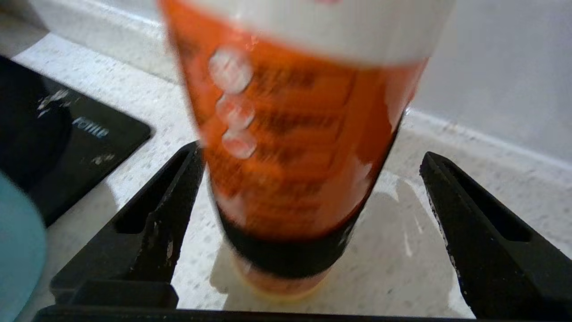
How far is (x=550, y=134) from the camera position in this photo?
17.1 cm

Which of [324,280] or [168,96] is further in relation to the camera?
[168,96]

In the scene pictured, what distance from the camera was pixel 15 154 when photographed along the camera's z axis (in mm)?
199

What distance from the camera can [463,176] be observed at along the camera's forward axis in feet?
0.35

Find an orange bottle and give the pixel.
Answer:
(294,134)

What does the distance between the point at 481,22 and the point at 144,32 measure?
0.808 feet

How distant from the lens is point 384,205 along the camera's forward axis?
182 mm

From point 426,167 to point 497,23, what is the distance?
0.315 ft

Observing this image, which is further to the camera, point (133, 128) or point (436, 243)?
point (133, 128)

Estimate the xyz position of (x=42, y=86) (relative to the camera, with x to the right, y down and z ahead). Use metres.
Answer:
(-0.210, -0.068, 0.246)

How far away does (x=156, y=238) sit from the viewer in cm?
8.4

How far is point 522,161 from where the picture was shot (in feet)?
0.58

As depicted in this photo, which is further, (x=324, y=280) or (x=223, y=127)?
(x=324, y=280)

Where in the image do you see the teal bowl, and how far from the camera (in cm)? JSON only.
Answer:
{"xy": [18, 254], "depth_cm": 13.9}

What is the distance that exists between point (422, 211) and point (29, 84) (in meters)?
0.33

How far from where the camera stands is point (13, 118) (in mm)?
220

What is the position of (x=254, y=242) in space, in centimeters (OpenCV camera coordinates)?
(-1.0, 2.5, 9.1)

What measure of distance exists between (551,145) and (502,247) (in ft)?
0.48

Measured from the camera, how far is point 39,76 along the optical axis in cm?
25.4
